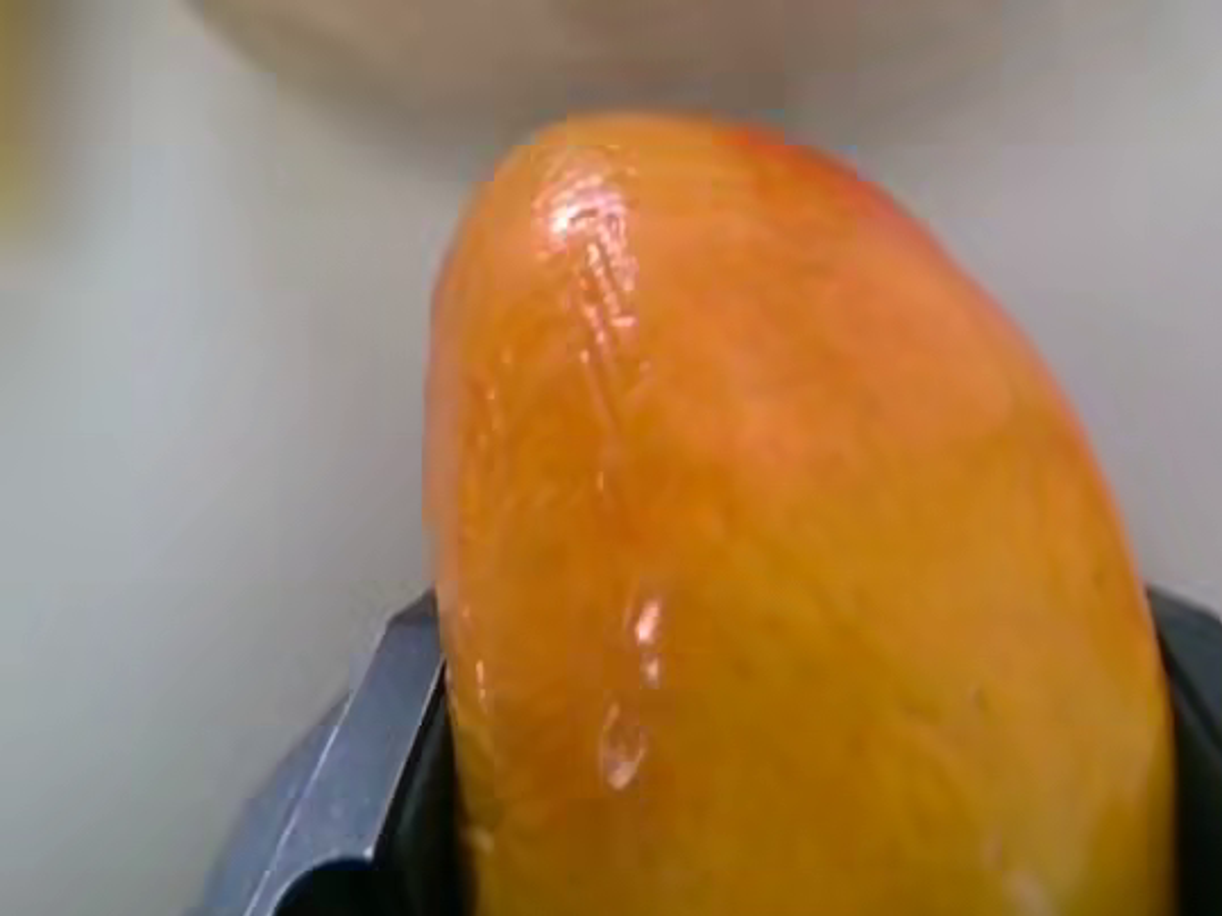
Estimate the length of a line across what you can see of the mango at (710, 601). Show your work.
Real span: about 5.2 cm
Edges: (438, 601), (1143, 601)
Span in the image = 1143 - 438 = 705 px
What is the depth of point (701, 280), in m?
0.06
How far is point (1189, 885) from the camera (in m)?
0.06
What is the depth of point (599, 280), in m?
0.06
